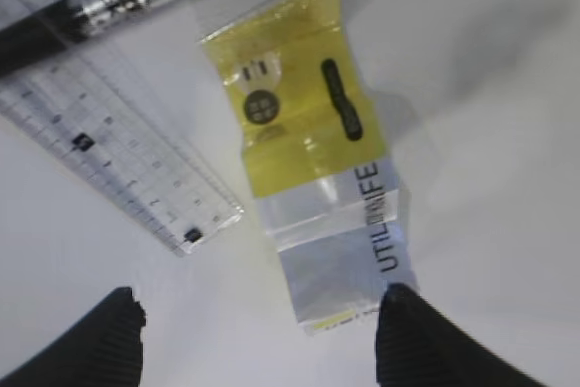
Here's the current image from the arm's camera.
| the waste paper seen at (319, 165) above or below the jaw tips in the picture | Above |
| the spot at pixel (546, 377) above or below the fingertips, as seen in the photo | Below |
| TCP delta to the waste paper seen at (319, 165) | Right 0.018 metres, up 0.025 metres, forward 0.028 metres |
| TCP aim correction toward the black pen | Left 0.053 metres, up 0.059 metres |
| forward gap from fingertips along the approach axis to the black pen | 0.038 metres |
